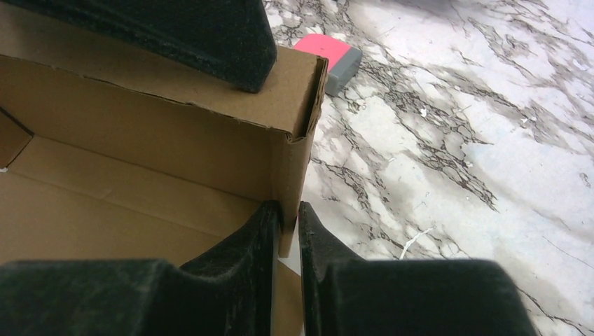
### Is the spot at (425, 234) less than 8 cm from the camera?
Nope

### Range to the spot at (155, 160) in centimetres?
18.6

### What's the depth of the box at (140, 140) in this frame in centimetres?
16.6

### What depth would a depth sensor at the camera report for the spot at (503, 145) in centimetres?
23.8

